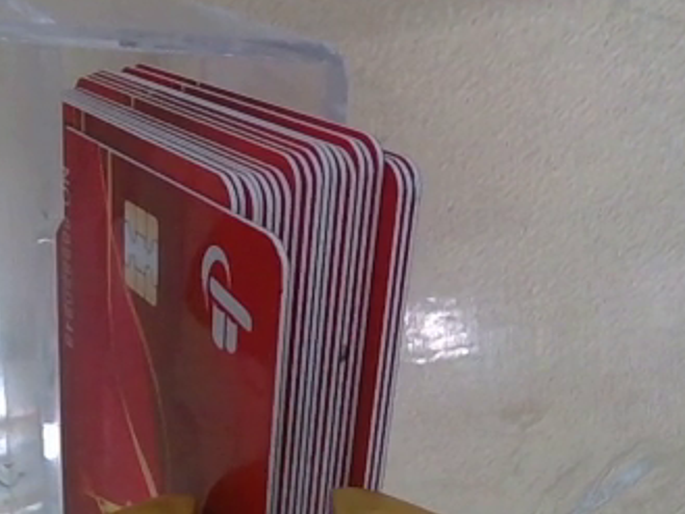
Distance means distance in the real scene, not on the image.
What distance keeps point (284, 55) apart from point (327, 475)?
0.088 meters

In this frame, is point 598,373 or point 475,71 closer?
point 475,71

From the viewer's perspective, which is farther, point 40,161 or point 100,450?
point 40,161

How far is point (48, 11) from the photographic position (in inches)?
5.59

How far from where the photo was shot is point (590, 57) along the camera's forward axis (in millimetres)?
162

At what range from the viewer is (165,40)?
5.67 inches

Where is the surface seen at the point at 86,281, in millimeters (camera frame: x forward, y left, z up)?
(112, 36, -3)

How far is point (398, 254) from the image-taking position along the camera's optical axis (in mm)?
86

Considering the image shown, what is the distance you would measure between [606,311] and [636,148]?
1.41 inches

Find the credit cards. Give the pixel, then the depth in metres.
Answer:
(225, 344), 0.086 metres

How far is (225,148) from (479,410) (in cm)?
12.1

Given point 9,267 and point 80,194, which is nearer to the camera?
point 80,194

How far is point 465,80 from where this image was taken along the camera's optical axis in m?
0.160

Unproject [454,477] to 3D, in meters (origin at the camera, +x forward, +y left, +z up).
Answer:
(0.194, -0.025, -0.051)

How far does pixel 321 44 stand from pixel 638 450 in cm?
12.1

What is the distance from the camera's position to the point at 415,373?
0.182 m

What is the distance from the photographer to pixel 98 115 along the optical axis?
0.101 m

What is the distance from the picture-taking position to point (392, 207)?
0.275 feet
